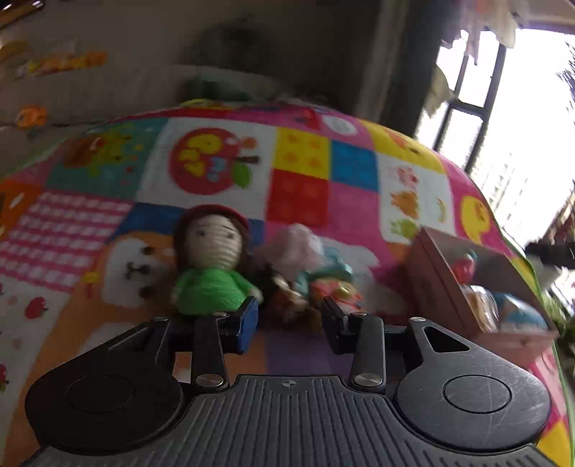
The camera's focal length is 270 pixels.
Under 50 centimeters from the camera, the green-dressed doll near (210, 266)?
yes
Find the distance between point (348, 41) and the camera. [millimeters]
870 millimeters
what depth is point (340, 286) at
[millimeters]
264 millimeters
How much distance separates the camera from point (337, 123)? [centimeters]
52.1 centimeters
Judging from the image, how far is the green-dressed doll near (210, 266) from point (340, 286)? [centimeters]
12.9 centimeters
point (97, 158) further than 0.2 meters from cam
yes
